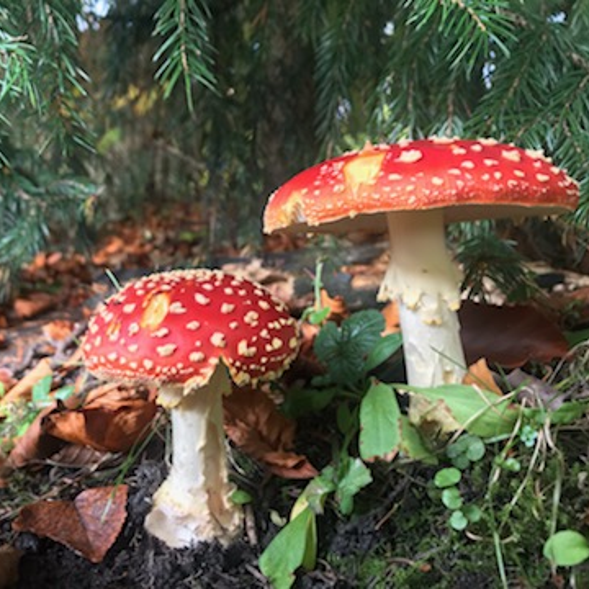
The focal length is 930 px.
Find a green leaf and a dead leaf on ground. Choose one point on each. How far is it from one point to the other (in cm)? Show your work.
Green leaf: at (472, 408), depth ≈ 40.4 cm
Dead leaf on ground: at (79, 521), depth ≈ 43.0 cm
Difference across the image ≈ 18.4 cm
Depth difference = 43.0 - 40.4 = 2.6 cm
Straight-line distance = sqrt(difference across the image^2 + depth difference^2) = sqrt(18.4^2 + 2.6^2) = 18.6 cm
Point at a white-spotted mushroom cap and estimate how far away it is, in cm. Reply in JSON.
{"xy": [422, 187], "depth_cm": 37.7}
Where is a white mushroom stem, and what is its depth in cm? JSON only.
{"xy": [195, 470], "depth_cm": 42.8}
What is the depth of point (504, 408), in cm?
40.0
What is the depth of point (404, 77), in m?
0.489
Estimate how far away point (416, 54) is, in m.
0.482
